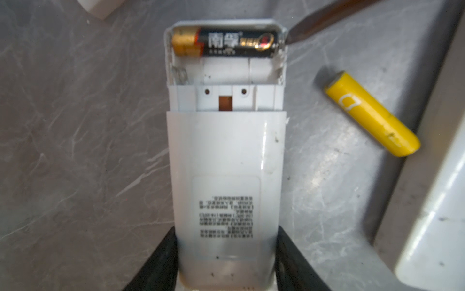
Prompt: Suppose the black-and-gold battery at 194,41 leans over sideways onto the yellow battery at 386,128. Which side of the black-and-gold battery at 194,41 should be propped, left or right, camera's view?
Response: Right.

Prompt: A box must be placed so both the yellow battery at 386,128 and the black-and-gold battery at 194,41 are to its left in the image. Which one should it sit just beside, the yellow battery at 386,128 or the black-and-gold battery at 194,41?
Response: The yellow battery.

